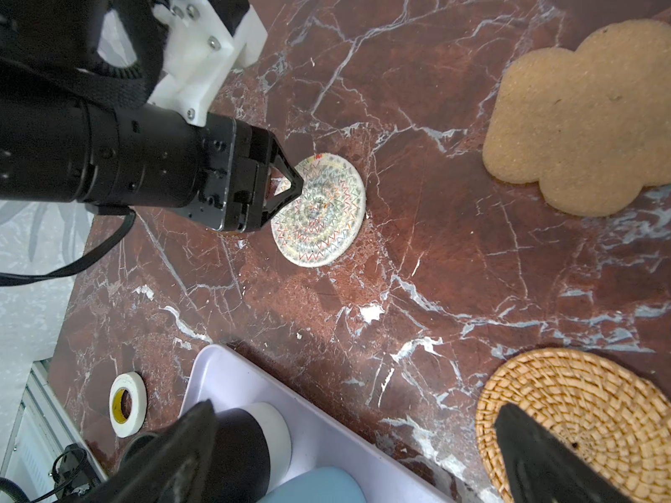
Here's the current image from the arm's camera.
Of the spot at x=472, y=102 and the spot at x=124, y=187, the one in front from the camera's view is the spot at x=124, y=187.
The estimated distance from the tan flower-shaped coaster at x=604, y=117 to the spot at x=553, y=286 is 105mm.
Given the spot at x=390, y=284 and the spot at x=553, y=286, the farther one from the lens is the spot at x=390, y=284.
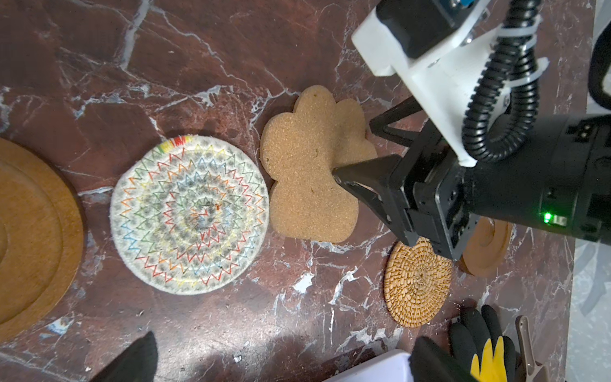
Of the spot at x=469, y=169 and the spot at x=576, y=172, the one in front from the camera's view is the spot at x=576, y=172.
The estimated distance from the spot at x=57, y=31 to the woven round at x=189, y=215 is 125mm.
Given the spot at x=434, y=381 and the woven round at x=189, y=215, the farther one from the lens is the woven round at x=189, y=215.
